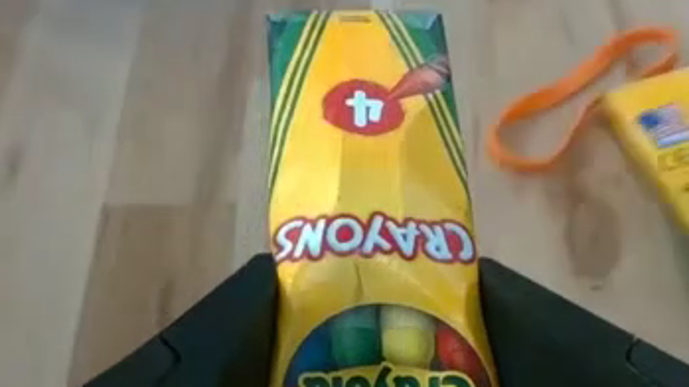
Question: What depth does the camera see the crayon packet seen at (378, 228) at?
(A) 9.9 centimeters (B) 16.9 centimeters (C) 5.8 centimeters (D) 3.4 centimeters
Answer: (A) 9.9 centimeters

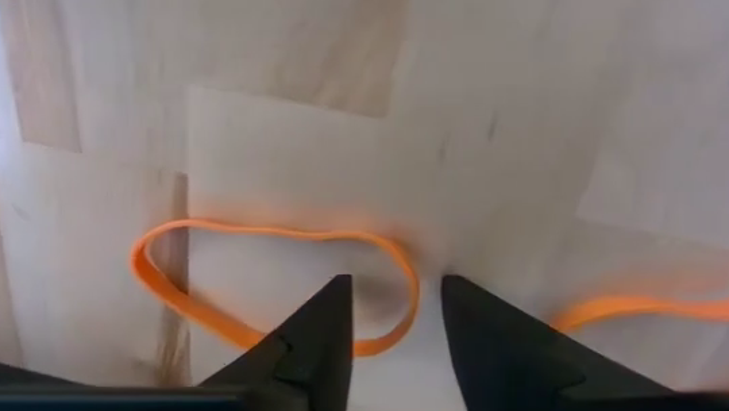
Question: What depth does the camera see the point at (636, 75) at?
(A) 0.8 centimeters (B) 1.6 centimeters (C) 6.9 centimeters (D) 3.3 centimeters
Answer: (C) 6.9 centimeters

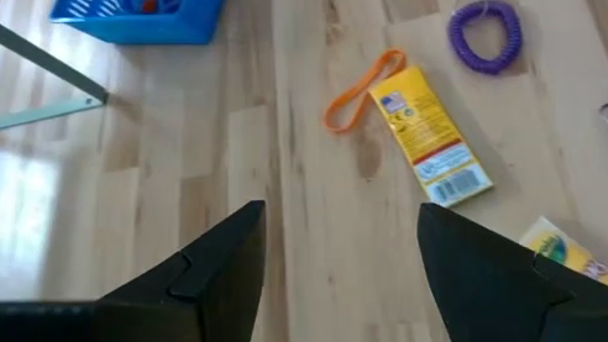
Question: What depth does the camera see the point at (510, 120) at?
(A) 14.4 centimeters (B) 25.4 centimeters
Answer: (B) 25.4 centimeters

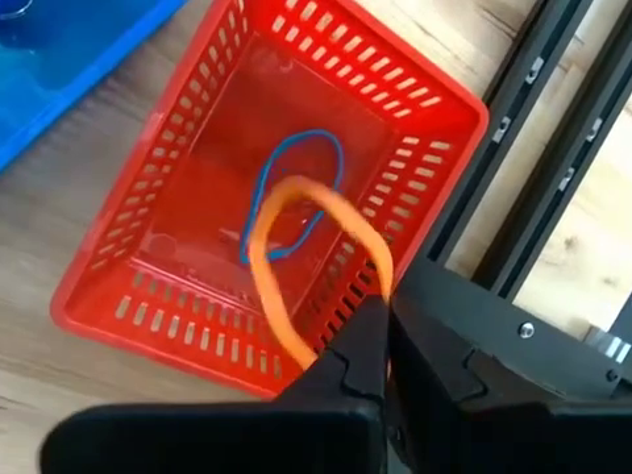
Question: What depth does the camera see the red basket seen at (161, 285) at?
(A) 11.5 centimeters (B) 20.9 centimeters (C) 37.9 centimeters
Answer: (B) 20.9 centimeters

